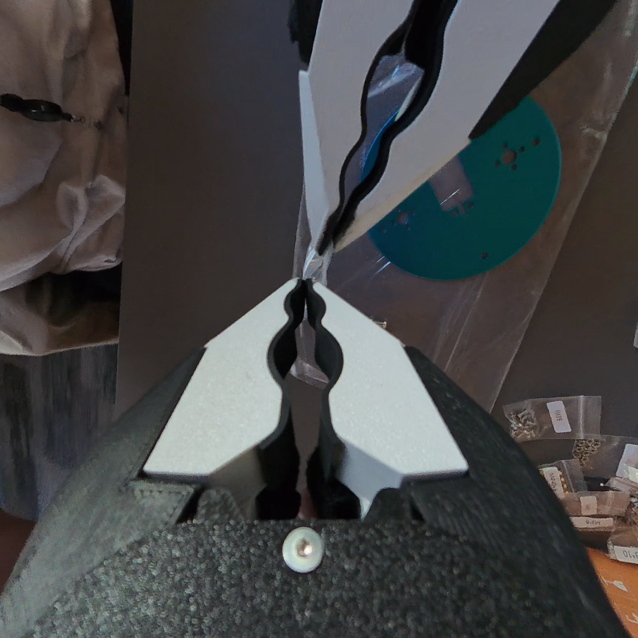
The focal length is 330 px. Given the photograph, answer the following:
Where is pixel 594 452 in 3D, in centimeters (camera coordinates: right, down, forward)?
(21.0, 10.3, 26.2)

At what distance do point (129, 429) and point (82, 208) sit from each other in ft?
1.332

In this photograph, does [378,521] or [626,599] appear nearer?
[378,521]

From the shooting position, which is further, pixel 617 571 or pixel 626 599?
pixel 617 571

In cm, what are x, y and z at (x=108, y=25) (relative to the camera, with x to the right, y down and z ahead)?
(-21.1, -29.3, 32.8)

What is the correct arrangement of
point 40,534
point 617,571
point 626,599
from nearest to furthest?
point 40,534
point 626,599
point 617,571

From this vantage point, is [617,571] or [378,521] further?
[617,571]

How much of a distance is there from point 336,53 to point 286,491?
1.112 feet

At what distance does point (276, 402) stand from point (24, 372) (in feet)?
6.107

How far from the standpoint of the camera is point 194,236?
0.868ft

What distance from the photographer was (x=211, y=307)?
0.928ft

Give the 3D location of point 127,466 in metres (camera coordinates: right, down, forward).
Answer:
(-0.037, 0.029, 0.064)

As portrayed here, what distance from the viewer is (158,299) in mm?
290

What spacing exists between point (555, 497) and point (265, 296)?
23.2 centimetres

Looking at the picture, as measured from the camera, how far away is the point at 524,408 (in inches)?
10.27

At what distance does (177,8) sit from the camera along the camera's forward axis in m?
0.213

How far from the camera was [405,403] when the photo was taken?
7.9 centimetres

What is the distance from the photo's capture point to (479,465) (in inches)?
2.59

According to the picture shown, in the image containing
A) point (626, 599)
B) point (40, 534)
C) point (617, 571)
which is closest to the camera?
point (40, 534)

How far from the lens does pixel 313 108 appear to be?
0.357 feet

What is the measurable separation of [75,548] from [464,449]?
0.232 feet

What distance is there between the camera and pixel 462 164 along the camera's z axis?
21.4 cm

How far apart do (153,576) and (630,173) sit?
0.283m
